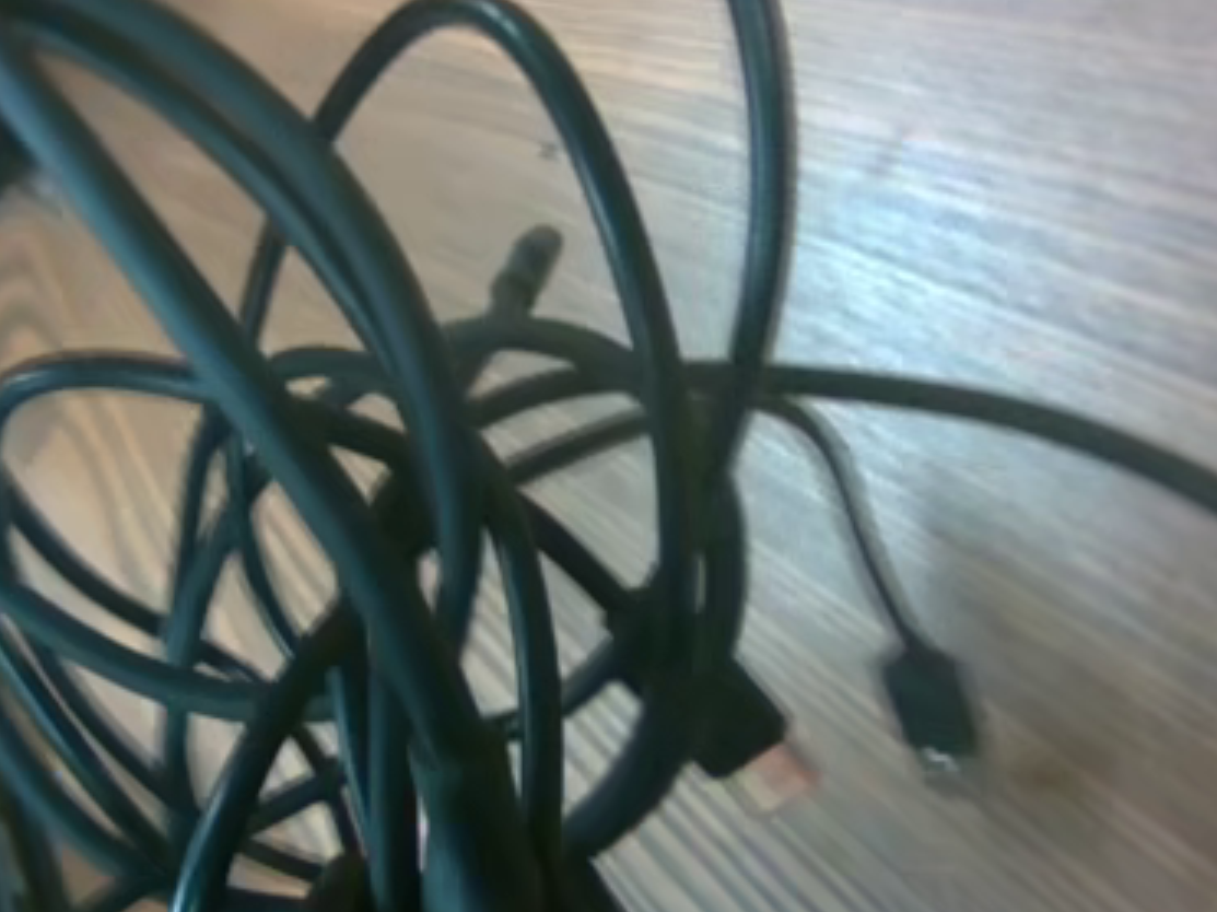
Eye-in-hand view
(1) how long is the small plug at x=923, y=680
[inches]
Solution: 1 inch
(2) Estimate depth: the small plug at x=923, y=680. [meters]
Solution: 0.20 meters
